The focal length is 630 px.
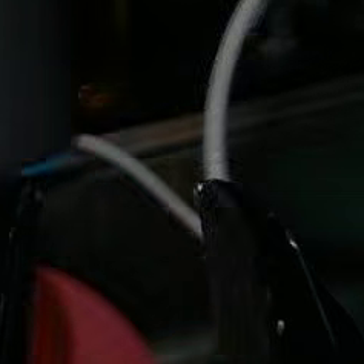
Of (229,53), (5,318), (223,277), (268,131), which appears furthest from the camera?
(268,131)

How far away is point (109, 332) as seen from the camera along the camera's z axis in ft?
0.817

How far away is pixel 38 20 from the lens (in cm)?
36.0

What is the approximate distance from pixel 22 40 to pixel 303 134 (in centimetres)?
23.0

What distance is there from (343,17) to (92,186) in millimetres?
276

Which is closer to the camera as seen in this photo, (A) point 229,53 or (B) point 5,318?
(B) point 5,318

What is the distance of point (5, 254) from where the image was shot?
3.16 inches

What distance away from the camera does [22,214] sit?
3.55 inches

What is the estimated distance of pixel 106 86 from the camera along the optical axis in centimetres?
45.7

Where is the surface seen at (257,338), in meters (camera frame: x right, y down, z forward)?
(0.009, 0.019, 0.081)

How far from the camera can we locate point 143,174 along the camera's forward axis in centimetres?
44.1

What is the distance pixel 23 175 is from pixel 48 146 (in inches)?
1.00

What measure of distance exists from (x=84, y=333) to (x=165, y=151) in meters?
0.225

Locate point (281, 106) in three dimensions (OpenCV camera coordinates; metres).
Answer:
(0.073, -0.057, 0.480)

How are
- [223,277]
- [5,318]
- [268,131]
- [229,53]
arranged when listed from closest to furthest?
[5,318]
[223,277]
[229,53]
[268,131]

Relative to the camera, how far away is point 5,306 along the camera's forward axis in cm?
7.3

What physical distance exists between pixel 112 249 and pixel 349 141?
200mm

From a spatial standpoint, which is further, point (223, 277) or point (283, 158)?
point (283, 158)

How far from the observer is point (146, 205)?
1.485 feet

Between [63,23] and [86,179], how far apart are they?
109 mm

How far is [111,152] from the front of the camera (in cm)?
43.4

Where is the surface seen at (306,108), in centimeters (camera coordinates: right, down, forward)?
(9.1, -5.6, 48.5)
